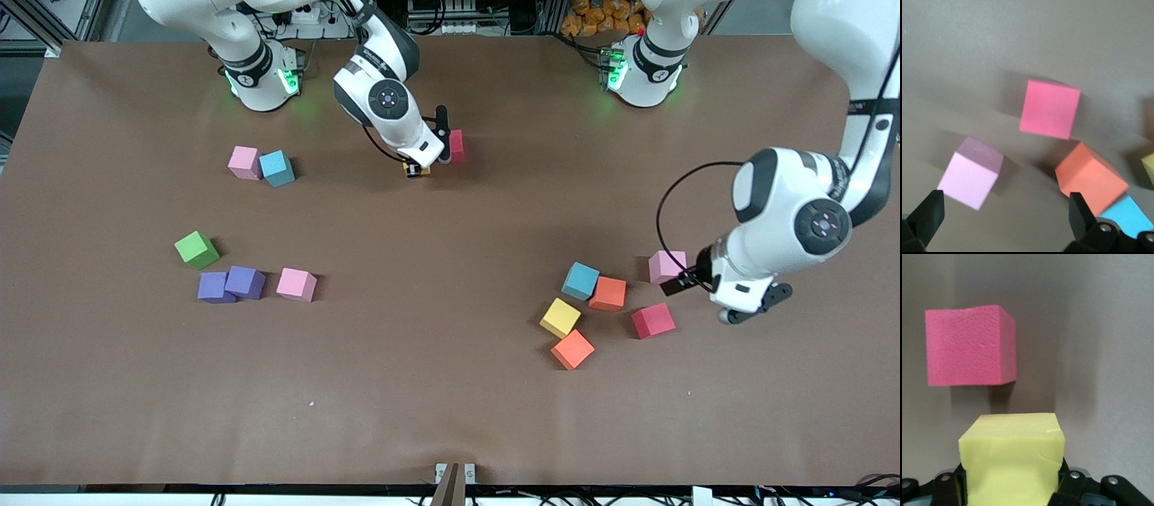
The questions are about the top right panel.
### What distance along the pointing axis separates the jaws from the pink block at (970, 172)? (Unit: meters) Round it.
Still 0.10 m.

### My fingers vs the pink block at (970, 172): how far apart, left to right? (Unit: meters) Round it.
Looks like 0.05 m to the left.

